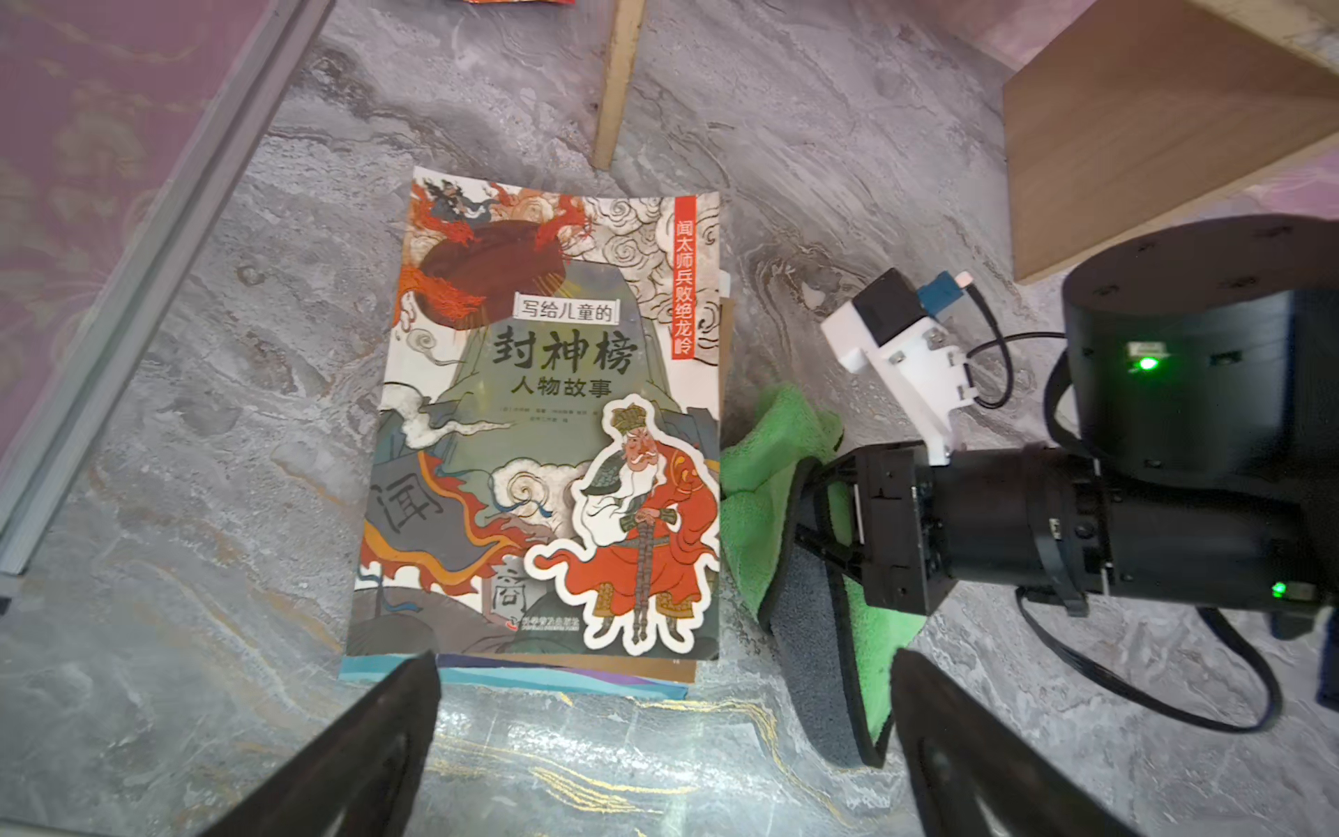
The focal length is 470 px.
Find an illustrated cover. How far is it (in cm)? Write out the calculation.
Location: (551, 405)
Edges: (378, 423), (717, 454)
Span in pixels = √((717 − 378)² + (454 − 423)²) = 340 px
Physical span ≈ 17.1 cm
Distance = focal length × physical span ÷ span in pixels = 470 × 17.1 ÷ 340 = 23.6 cm
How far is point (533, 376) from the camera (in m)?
0.25
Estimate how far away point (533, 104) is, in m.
0.34
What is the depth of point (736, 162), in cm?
37.1
